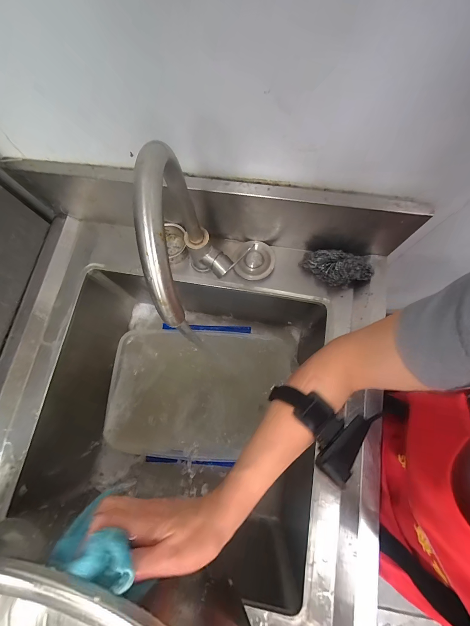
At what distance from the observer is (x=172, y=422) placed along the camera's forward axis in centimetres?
59.9

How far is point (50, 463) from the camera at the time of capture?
0.55 meters

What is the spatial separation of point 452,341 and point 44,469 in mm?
706

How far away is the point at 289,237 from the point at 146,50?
1.103ft

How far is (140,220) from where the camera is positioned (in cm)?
20.2

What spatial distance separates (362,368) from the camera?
0.929 feet

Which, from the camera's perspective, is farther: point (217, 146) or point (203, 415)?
point (203, 415)

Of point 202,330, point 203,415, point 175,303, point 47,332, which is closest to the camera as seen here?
point 175,303

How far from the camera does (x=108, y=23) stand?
0.933 feet

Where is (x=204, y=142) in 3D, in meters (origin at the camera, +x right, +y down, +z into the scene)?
(-0.044, -0.248, 0.381)

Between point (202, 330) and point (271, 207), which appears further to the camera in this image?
point (202, 330)

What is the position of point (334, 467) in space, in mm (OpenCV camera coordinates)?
(105, 163, 277)

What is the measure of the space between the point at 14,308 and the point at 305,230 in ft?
1.93

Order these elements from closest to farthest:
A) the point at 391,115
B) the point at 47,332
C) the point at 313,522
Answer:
the point at 391,115 < the point at 313,522 < the point at 47,332

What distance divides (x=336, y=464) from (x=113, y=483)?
661mm

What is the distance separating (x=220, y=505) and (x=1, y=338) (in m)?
0.52

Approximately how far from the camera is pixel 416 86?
0.925 feet

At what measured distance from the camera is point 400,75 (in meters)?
0.26

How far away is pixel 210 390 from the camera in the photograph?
626mm

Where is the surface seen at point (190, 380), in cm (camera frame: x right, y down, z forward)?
(-10.6, 16.2, 63.0)

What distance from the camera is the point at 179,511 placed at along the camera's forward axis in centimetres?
24.1

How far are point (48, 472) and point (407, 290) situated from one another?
0.96 m

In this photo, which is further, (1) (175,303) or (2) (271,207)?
(2) (271,207)
